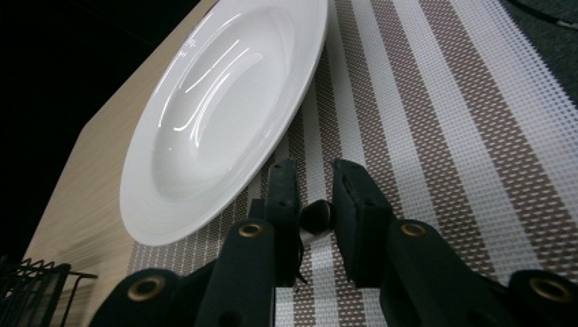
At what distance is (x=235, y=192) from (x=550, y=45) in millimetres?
130

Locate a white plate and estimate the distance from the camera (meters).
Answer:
(225,111), 0.235 meters

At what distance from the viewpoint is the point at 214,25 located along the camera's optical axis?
25.9 cm

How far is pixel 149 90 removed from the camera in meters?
0.440

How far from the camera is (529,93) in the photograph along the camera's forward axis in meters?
0.101

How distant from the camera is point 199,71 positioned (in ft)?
0.878

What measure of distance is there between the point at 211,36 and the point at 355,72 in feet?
0.510

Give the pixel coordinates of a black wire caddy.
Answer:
(33, 286)

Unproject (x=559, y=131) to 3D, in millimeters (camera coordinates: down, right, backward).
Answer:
(-10, 84, -91)

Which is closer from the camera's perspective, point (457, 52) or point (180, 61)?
point (457, 52)

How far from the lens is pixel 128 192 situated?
0.225 m

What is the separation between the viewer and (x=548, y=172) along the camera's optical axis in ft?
0.293

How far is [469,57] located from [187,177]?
0.626ft

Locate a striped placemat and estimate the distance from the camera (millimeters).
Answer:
(438, 102), 122 millimeters

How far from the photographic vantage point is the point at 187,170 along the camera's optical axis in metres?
0.232

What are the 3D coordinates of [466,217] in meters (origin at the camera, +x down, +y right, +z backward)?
(0.018, 0.060, -0.099)

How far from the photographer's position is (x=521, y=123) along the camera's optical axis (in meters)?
0.099

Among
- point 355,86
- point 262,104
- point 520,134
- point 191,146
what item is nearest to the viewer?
point 520,134

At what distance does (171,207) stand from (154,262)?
68 mm

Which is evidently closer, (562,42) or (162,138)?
(562,42)
